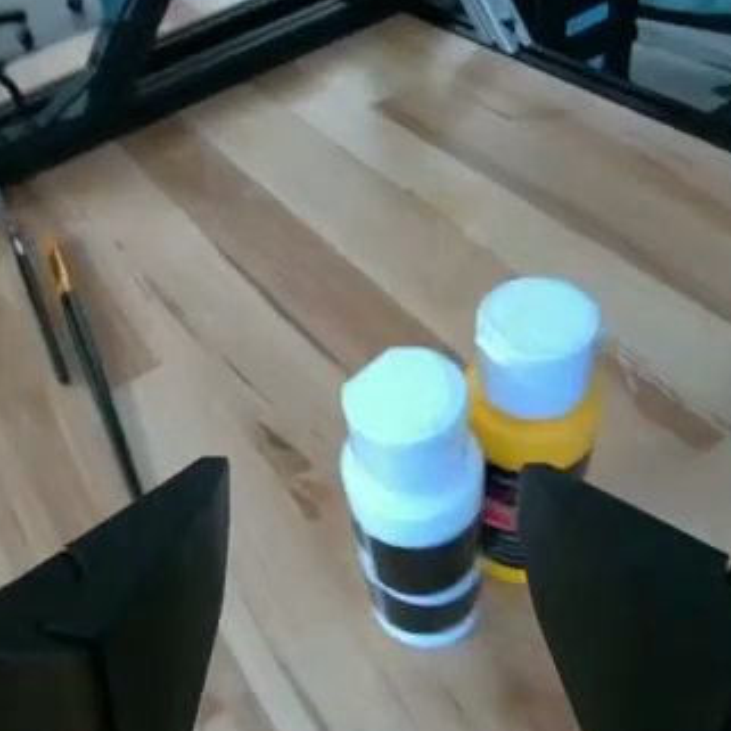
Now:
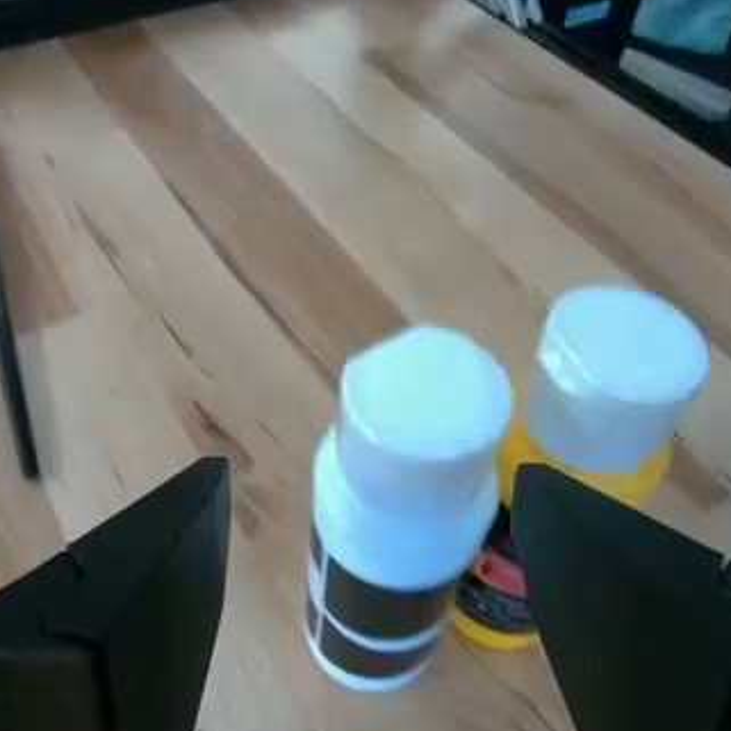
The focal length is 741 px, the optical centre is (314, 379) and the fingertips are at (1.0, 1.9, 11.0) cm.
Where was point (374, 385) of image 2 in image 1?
[363, 396]
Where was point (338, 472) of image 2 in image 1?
[355, 464]
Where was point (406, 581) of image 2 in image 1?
[426, 540]
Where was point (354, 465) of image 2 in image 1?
[363, 457]
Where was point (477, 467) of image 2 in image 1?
[454, 439]
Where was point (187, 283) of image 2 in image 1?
[242, 328]
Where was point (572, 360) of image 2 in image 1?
[499, 340]
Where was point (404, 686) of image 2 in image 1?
[459, 638]
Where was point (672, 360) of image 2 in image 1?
[576, 327]
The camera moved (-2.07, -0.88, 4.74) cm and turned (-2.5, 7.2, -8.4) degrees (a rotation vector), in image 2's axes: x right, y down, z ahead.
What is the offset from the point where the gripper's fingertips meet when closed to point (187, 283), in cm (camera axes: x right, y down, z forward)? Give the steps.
In image 1: (242, 328)
Lens distortion: small
With the camera's turn undone = (242, 328) rotated by (2.5, -7.2, 8.4) degrees = (157, 277)
Parallax in x = 157 - 187 = -30 px
Pixels from centre = 157 - 314 = -157 px
Depth = (focal length * move right - pixels from centre * move ahead) / parallax = (741 * (-2.07) - (-157) * 4.74) / (-30) = (-1533.87 - (-744.18)) / (-30) = -789.69 / (-30) = 26.3 cm
Right of the camera = (x - centre x) * depth / focal length = (187 - 314) * 26.3 / 741 = -4.5 cm
Down from the camera = (y - centre y) * depth / focal length = (283 - 379) * 26.3 / 741 = -3.4 cm
Offset = (right, down, depth) - fingertips = (-4.5, -3.4, 26.3) - (1.0, 1.9, 11.0) = (-5.5, -5.3, 15.3) cm
Would the fingertips close on that exact spot? no
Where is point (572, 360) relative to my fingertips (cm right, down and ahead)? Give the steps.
In image 1: (499, 340)
Lens distortion: small
With the camera's turn undone = (499, 340) rotated by (2.5, -7.2, 8.4) degrees = (409, 329)
Parallax in x = 409 - 572 = -163 px
Pixels from centre = 409 - 314 = 95 px
Depth = (focal length * move right - pixels from centre * move ahead) / parallax = (741 * (-2.07) - 95 * 4.74) / (-163) = (-1533.87 - 450.3) / (-163) = -1984.17 / (-163) = 12.2 cm
Right of the camera = (x - centre x) * depth / focal length = (572 - 314) * 12.2 / 741 = 4.2 cm
Down from the camera = (y - centre y) * depth / focal length = (360 - 379) * 12.2 / 741 = -0.3 cm
Offset = (right, down, depth) - fingertips = (4.2, -0.3, 12.2) - (1.0, 1.9, 11.0) = (3.2, -2.2, 1.2) cm
Would the fingertips close on that exact spot? no
